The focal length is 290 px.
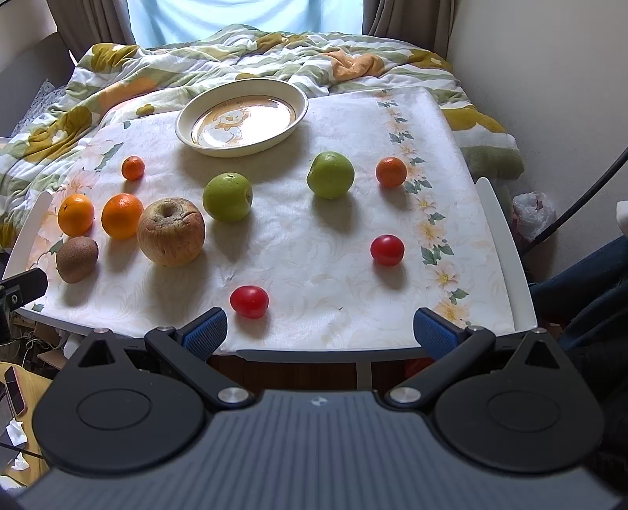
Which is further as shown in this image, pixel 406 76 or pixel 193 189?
pixel 406 76

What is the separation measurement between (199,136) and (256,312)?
0.290 metres

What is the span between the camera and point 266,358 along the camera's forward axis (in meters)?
0.228

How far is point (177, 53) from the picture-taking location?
32.67 inches

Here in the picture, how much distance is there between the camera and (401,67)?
89.8cm

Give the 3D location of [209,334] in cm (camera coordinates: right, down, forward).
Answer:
(-4.3, 3.7, 10.6)

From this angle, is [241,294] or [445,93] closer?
[241,294]

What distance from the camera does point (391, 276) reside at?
28.0cm

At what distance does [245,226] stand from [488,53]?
1.141 meters

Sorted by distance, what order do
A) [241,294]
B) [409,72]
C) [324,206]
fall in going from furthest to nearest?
[409,72] > [324,206] > [241,294]

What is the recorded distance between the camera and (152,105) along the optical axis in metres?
0.731

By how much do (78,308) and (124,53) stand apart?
111.4 cm

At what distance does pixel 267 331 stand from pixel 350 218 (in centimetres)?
15.0

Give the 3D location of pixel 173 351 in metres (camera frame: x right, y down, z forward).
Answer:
(-0.042, 0.032, 0.073)

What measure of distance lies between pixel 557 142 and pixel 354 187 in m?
0.707

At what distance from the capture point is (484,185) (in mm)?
309

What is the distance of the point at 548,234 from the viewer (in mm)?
504

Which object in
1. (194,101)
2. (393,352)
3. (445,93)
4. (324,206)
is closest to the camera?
(393,352)

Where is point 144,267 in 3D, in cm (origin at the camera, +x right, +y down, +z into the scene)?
(-19.0, 2.9, 28.1)

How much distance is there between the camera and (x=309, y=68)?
0.783 meters

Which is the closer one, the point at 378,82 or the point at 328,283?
the point at 328,283

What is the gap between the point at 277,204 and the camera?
328 millimetres

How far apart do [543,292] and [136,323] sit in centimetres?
60.4
